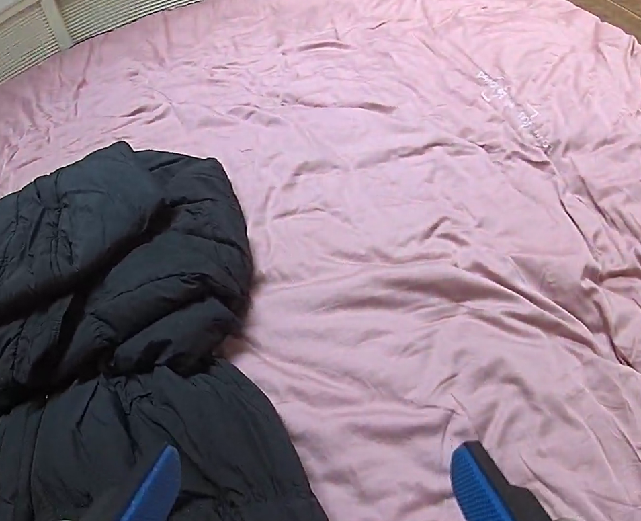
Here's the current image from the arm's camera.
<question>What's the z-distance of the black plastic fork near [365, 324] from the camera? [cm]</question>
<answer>No black plastic fork visible</answer>
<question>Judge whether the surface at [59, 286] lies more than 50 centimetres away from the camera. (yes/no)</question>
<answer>No</answer>
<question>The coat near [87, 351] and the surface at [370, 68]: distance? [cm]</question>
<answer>65.8</answer>
